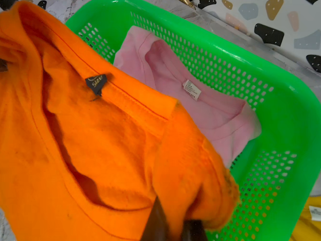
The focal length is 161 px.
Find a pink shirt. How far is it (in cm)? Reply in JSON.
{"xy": [209, 111], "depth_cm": 24.9}
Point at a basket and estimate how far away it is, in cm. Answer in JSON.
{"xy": [301, 126], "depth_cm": 17.6}
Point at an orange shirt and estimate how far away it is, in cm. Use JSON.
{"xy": [71, 154], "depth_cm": 13.2}
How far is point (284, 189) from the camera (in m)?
0.16
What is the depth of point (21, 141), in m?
0.15
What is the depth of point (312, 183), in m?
0.15
